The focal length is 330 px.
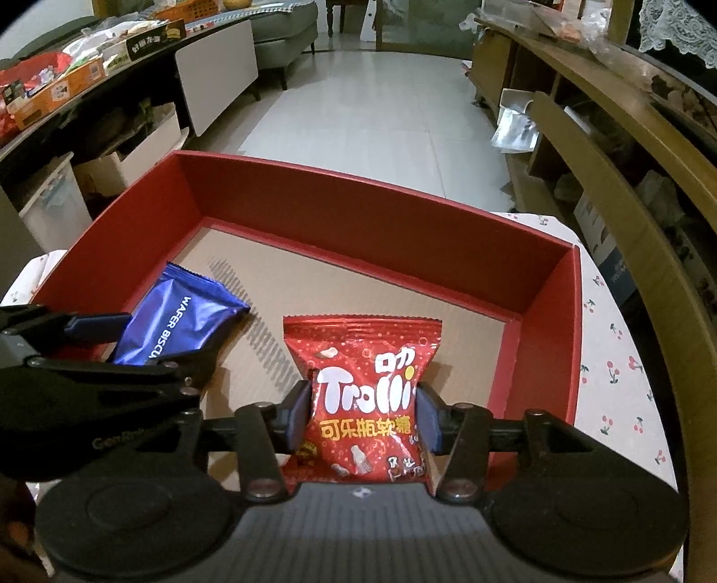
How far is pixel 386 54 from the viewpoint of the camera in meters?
1.72

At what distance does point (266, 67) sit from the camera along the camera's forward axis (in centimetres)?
110.4

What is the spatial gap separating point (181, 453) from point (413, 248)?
0.560ft

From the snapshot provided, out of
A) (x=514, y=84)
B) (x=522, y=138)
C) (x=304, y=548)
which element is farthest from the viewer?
(x=514, y=84)

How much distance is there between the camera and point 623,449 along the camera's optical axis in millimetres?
155

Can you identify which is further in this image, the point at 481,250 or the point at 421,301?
the point at 421,301

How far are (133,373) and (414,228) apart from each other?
0.525 ft

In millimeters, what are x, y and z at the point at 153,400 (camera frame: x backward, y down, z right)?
(-95, 30, -71)

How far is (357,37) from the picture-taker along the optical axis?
2159mm

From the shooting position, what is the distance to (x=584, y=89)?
0.928 ft

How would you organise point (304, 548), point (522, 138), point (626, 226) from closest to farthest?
1. point (304, 548)
2. point (626, 226)
3. point (522, 138)

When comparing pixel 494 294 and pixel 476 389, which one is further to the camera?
pixel 494 294

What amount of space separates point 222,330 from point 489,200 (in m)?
0.74

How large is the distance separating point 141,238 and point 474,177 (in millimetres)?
815

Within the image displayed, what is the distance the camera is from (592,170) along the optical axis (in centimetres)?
32.4

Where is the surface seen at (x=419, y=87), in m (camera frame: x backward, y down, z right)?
(-1.272, -1.034, 0.268)

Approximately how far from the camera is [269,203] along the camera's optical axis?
21.8 centimetres

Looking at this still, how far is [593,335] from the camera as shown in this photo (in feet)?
0.67

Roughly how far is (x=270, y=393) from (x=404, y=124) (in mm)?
1082

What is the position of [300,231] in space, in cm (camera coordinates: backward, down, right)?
(-23.0, -5.7, -4.3)

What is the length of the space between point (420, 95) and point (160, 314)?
1421 millimetres

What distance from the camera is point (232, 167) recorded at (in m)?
0.20

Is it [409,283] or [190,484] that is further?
[409,283]
